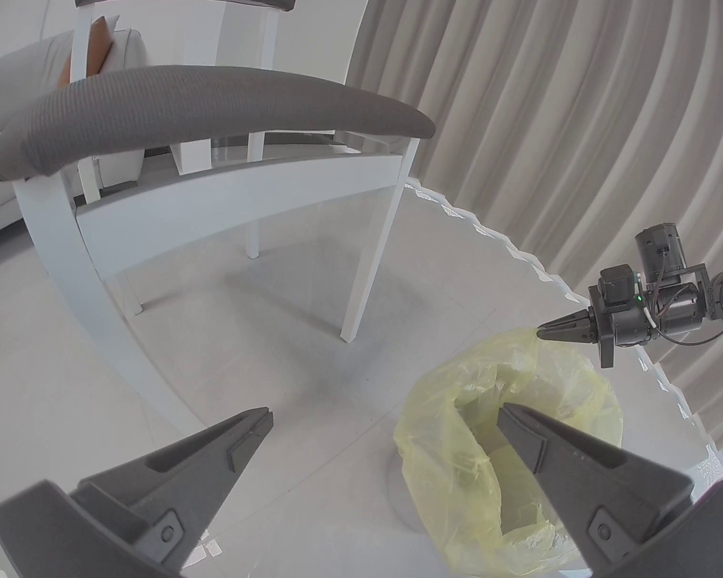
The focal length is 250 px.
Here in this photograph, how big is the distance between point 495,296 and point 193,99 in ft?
3.032

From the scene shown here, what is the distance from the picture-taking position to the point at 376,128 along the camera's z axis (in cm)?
18.7

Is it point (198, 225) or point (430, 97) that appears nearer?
point (198, 225)

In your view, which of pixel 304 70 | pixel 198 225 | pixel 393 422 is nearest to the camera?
pixel 198 225

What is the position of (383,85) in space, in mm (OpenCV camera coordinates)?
(130, -1407, 1400)

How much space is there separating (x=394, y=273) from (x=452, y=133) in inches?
40.98

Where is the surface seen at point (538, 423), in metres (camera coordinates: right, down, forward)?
(0.057, 0.044, 0.062)

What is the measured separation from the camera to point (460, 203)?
4.345ft

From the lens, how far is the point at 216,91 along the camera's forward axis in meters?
0.085

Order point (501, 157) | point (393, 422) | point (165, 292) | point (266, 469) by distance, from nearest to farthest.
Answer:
point (266, 469) → point (393, 422) → point (165, 292) → point (501, 157)

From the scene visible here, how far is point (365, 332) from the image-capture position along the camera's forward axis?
0.577 m

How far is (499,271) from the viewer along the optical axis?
96.4cm

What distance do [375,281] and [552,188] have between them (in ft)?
3.306

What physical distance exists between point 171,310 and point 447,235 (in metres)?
1.077

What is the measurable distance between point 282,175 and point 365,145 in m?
1.849

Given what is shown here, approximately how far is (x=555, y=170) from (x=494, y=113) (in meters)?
0.421

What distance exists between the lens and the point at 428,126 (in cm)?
25.4

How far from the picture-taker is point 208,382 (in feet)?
1.318

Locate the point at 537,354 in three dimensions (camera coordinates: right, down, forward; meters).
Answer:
(0.228, 0.086, 0.269)

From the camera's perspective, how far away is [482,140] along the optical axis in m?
1.083

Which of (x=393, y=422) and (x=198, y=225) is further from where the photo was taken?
(x=393, y=422)

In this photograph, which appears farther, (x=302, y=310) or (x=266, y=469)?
(x=302, y=310)

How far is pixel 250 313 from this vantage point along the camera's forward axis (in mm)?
538
